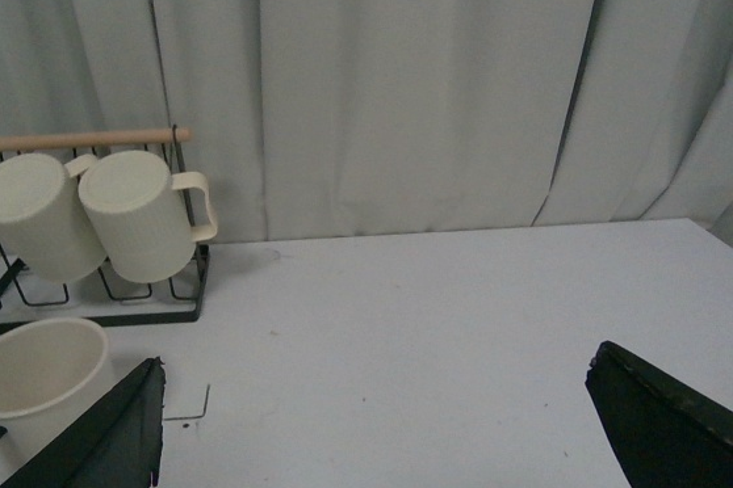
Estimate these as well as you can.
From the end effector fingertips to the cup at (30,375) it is 36.9 centimetres.
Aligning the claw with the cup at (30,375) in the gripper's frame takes 22.0 centimetres to the left and 21.0 centimetres down.
